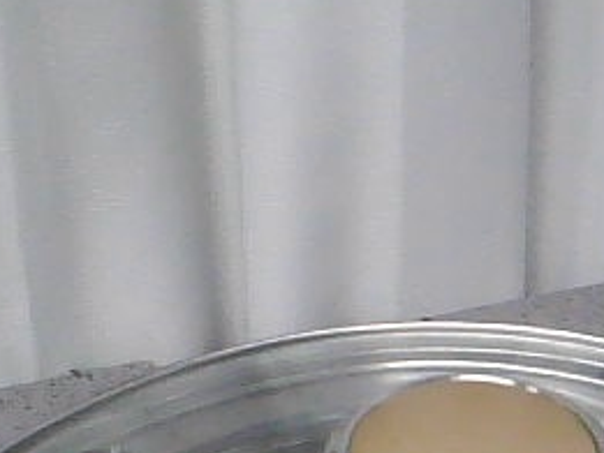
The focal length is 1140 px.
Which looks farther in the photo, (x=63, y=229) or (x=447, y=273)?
(x=447, y=273)

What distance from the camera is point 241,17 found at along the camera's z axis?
0.510 metres

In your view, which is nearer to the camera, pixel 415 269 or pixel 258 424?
pixel 258 424

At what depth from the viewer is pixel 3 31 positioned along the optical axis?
18.32 inches

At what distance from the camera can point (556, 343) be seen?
28.7 centimetres

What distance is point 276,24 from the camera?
505 mm

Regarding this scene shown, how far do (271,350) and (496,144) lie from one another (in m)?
0.293

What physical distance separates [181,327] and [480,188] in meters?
0.160

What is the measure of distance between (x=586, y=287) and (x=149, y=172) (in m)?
0.245

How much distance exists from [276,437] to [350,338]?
3.1 cm

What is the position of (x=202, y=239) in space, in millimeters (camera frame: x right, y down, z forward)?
(-47, 6, 557)

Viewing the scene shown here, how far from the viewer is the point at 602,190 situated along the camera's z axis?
23.09 inches

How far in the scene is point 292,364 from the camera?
0.287 metres

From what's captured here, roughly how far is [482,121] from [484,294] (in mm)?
96

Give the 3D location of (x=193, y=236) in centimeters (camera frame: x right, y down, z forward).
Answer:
(-5.1, 0.5, 55.2)

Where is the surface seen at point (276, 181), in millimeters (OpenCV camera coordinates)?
(-12, -21, 537)

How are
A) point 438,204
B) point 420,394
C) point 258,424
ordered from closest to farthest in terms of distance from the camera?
point 420,394, point 258,424, point 438,204

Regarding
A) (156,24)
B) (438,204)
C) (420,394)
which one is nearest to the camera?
(420,394)

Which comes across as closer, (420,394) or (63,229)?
(420,394)

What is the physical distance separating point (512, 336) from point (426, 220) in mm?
264

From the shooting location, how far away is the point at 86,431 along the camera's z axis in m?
0.272

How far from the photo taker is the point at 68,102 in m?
0.495

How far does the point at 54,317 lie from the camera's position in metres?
0.537
